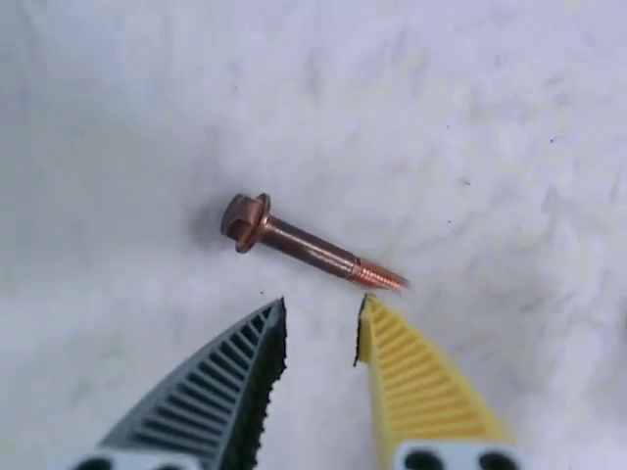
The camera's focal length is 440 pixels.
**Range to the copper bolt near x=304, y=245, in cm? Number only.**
15.2

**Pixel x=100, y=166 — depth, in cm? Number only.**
13.7

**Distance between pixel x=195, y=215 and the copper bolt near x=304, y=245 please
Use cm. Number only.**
3.8

